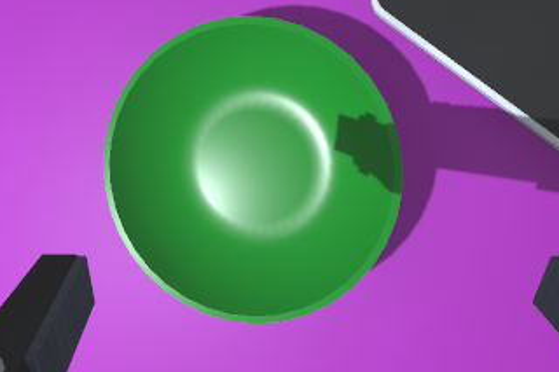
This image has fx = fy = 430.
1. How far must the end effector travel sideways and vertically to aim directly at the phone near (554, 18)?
Right 3.8 inches / up 1.8 inches
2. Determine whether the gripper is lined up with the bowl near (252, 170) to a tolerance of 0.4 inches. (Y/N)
N
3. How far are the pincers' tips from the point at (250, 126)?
Approximately 4.2 inches
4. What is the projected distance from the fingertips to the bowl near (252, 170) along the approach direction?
Approximately 3.9 inches
